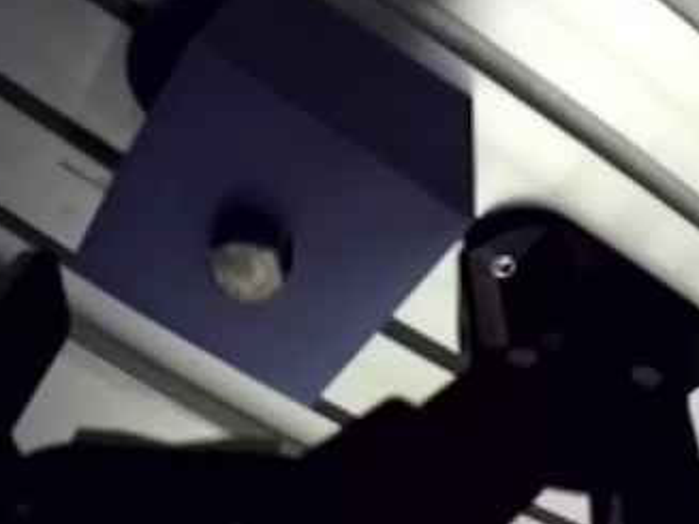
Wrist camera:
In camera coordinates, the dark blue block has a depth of 6.9 inches.
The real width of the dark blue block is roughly 2.9 inches.
